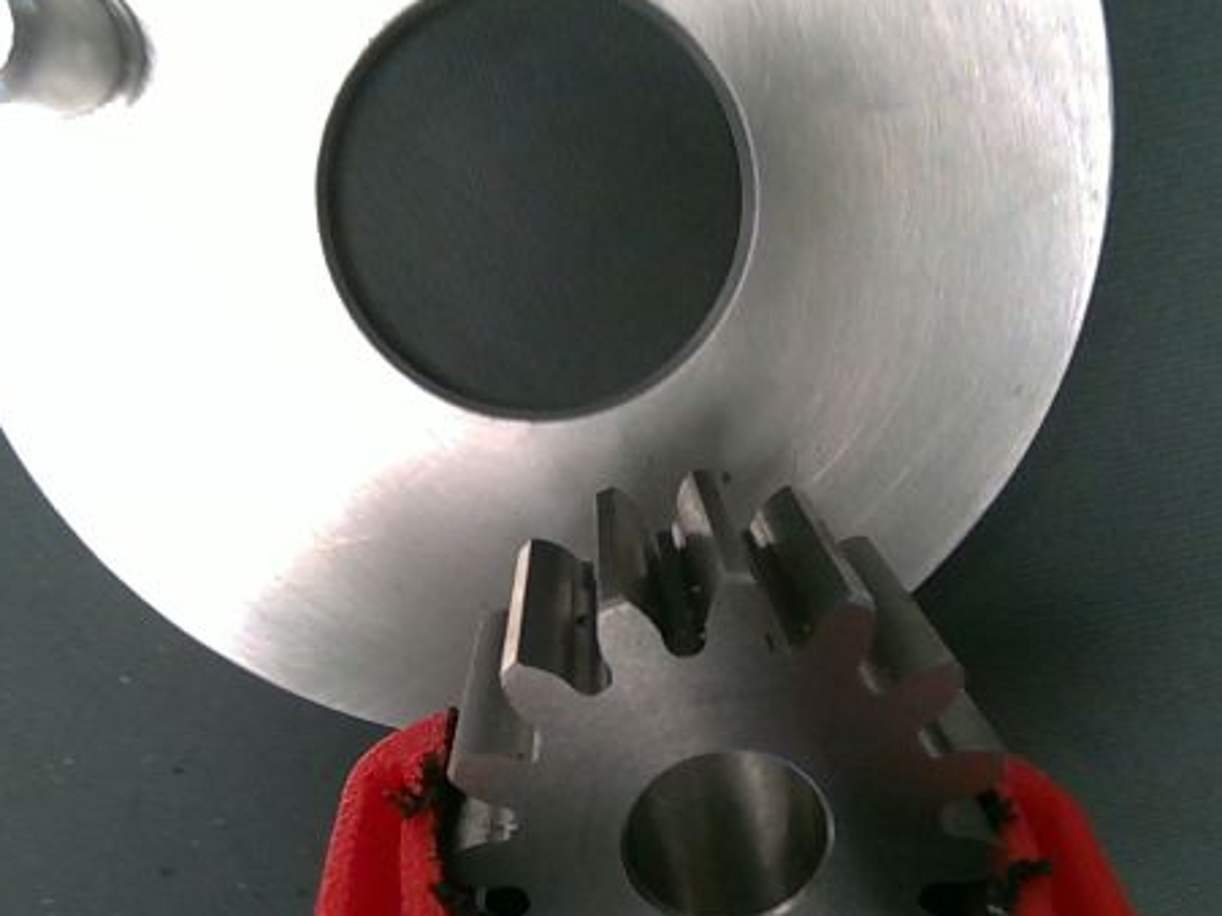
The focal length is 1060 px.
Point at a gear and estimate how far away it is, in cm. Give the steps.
Pixel: (811, 743)
Opposite edges: (530, 896), (929, 626)
Apparent size = sqrt((929 - 530)**2 + (896 - 626)**2) = 482 px
Actual size ~ 3.6 cm
Distance = focal length * actual size / apparent size = 1060 * 3.6 / 482 = 7.9 cm
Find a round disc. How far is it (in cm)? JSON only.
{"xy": [299, 500], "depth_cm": 12.7}
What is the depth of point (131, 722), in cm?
14.0
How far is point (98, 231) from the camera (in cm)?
11.7
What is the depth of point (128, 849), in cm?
14.6
